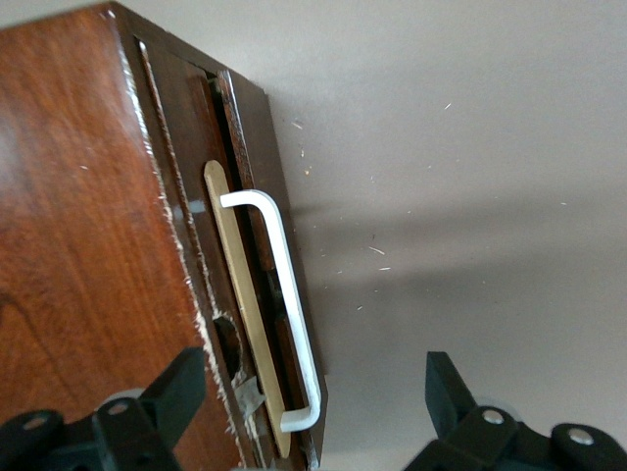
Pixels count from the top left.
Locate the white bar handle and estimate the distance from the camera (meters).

column 284, row 285, 0.23 m

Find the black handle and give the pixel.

Black handle not visible.

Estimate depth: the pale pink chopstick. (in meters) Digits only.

Not found.

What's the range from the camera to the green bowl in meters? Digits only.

Not visible.

